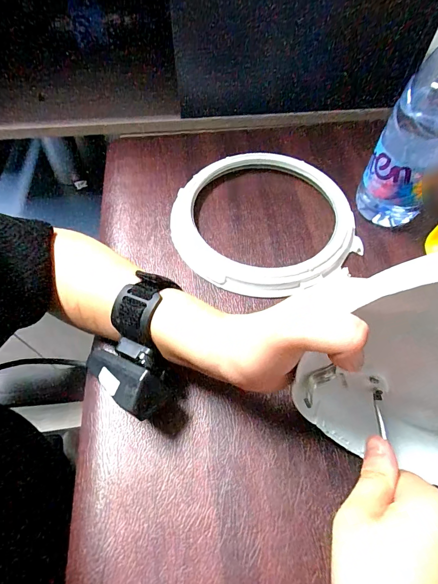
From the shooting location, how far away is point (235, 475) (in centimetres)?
26.1

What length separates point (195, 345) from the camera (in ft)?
0.706

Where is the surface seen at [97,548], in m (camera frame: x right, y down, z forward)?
(-0.084, 0.177, 0.236)

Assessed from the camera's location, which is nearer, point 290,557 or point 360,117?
point 290,557

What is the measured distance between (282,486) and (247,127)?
17.83 inches

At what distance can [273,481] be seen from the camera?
10.18 inches

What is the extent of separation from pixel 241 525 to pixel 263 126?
19.06 inches

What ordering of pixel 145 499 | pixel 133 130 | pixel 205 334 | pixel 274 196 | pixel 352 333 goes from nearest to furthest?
pixel 352 333 < pixel 205 334 < pixel 145 499 < pixel 274 196 < pixel 133 130

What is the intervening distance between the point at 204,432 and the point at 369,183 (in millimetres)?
301

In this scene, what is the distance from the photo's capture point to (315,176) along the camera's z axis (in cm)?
41.8

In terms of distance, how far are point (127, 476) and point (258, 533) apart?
0.341 feet

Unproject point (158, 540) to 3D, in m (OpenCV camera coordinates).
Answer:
(-0.042, 0.174, 0.239)

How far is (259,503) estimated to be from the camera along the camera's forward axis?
0.251m

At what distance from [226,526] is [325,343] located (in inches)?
6.83

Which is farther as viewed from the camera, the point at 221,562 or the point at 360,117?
the point at 360,117

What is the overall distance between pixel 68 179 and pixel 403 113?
0.501m

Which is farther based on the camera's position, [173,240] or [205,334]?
[173,240]

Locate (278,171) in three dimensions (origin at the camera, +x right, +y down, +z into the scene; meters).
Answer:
(0.075, -0.152, 0.430)

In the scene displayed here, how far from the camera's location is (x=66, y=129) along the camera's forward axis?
0.464 meters

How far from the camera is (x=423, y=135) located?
1.015ft

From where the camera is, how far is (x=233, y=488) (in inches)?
10.09

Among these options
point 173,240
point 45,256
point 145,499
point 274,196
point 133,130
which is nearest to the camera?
point 145,499

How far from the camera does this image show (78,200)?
1.999ft
